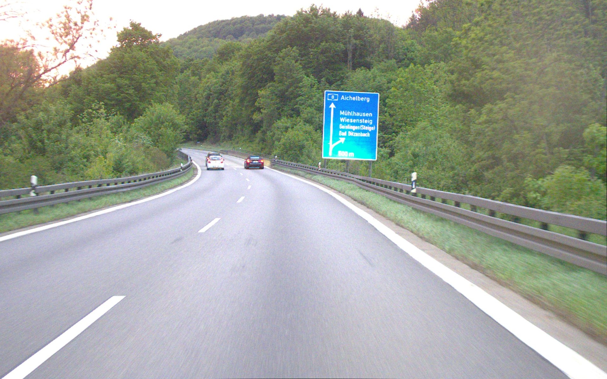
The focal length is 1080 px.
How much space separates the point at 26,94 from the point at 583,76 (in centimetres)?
2555

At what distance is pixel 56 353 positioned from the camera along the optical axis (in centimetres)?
894

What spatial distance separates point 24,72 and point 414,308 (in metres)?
40.1

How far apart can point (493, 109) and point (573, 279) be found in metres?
35.5

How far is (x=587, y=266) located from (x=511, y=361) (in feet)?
13.3

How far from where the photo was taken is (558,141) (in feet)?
144

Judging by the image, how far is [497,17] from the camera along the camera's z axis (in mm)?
43900

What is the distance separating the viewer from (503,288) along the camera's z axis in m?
13.5

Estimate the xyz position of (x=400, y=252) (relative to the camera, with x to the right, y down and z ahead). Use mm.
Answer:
(1714, 1143, 18723)

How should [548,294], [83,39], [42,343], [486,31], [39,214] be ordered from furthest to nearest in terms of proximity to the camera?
[83,39] → [486,31] → [39,214] → [548,294] → [42,343]

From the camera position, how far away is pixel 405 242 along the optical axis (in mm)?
21226

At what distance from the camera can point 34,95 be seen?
52220 mm

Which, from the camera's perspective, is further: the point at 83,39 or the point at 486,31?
the point at 83,39

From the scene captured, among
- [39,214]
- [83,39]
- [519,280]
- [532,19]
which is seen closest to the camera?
[519,280]

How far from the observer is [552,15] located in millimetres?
40223

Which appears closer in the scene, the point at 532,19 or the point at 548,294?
the point at 548,294

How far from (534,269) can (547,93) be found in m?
27.2

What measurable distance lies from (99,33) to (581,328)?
153 feet

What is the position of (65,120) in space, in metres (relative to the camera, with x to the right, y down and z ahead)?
(-13.51, -3.69, 62.13)

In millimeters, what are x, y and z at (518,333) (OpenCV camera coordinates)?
(1995, 1356, 9957)

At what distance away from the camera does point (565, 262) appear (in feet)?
45.5

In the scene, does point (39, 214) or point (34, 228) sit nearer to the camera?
point (34, 228)

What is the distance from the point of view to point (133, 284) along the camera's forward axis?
1415 cm
